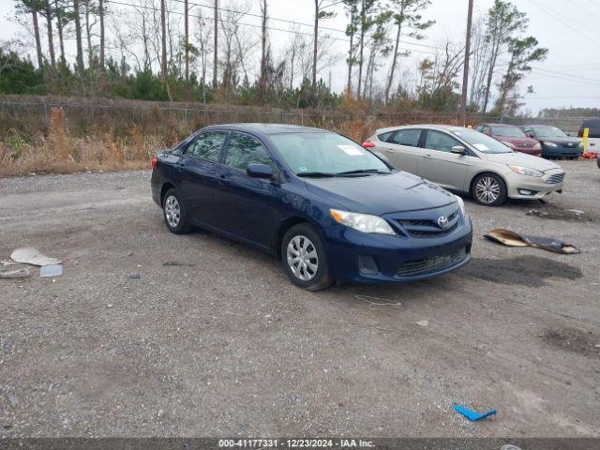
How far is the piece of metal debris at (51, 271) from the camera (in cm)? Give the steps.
Opposite edges: (39, 272), (63, 269)
Actual size ≈ 25.9 cm
Size in pixels = sqrt((63 - 39)^2 + (272 - 269)^2) = 24 px
Focal length ≈ 480 px
Distance from the camera = focal length * actual size / size in pixels = 480 * 25.9 / 24 = 518.0 cm
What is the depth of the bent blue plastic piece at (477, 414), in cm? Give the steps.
Opposite edges: (453, 407), (496, 413)
Actual size ≈ 27.3 cm
Size in pixels = sqrt((496 - 453)^2 + (413 - 407)^2) = 43 px
Distance from the camera = focal length * actual size / size in pixels = 480 * 27.3 / 43 = 304.7 cm
